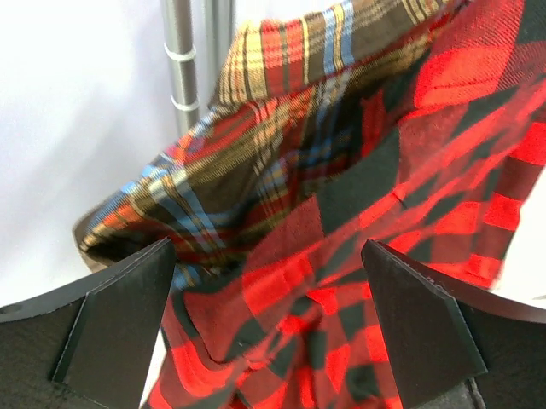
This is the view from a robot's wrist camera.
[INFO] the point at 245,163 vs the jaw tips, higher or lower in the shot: higher
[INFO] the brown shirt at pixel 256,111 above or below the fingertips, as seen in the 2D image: above
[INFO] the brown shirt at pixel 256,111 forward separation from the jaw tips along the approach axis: 0.074 m
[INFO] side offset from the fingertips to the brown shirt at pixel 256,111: left by 0.008 m
